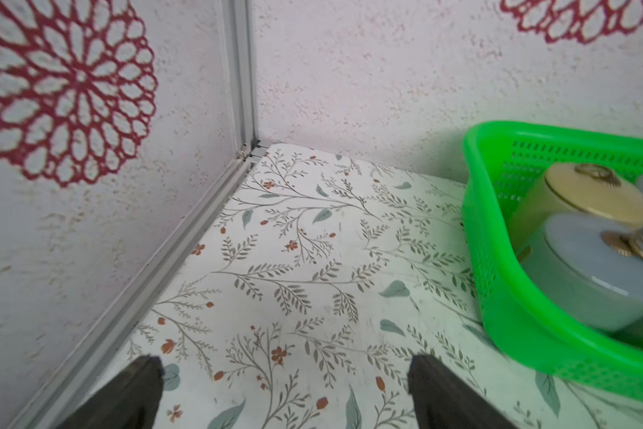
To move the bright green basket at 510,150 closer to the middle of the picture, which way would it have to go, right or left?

left

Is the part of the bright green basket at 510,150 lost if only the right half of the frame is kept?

no

